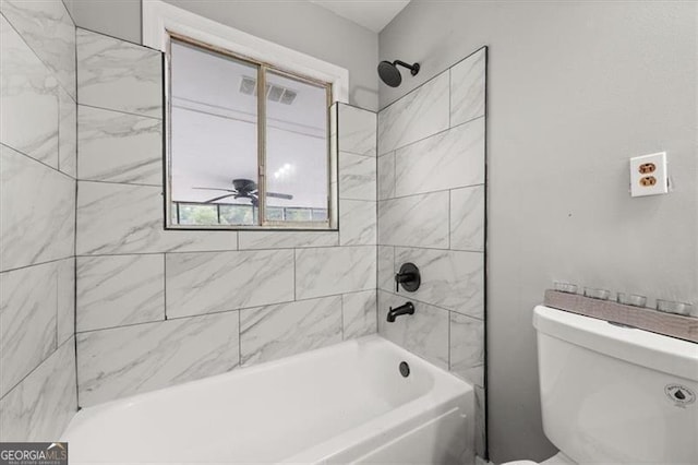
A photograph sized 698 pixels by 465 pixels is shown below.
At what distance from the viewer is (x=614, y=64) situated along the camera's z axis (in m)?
0.90

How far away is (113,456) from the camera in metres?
1.16

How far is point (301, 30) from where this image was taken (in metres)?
1.70

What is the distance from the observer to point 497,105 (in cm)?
124

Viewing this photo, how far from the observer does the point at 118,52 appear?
49.1 inches

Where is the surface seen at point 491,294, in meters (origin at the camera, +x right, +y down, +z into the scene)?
(0.63, 0.27, 1.26)

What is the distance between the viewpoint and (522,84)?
115 centimetres

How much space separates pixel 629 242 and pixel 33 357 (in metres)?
1.84

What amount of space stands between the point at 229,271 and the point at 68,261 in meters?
0.61

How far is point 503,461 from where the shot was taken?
1.24m

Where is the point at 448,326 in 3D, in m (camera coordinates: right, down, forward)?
(0.50, 0.48, 1.44)

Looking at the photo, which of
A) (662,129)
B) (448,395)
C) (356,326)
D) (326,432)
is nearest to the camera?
(662,129)

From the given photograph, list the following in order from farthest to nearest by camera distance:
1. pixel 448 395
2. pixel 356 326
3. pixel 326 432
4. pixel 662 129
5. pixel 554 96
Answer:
1. pixel 356 326
2. pixel 326 432
3. pixel 448 395
4. pixel 554 96
5. pixel 662 129

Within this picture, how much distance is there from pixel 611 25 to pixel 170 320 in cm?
204

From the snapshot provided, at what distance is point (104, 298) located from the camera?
1.23 m

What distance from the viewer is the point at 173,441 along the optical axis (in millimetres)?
1293

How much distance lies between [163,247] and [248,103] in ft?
3.06

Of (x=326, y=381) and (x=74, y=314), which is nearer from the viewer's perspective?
(x=74, y=314)

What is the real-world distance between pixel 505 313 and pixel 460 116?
0.93 metres

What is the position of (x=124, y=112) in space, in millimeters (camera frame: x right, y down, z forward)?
(-988, -526, 1258)

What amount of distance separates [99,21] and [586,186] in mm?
2035

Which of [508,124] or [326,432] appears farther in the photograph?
[326,432]

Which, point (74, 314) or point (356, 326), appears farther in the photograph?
point (356, 326)
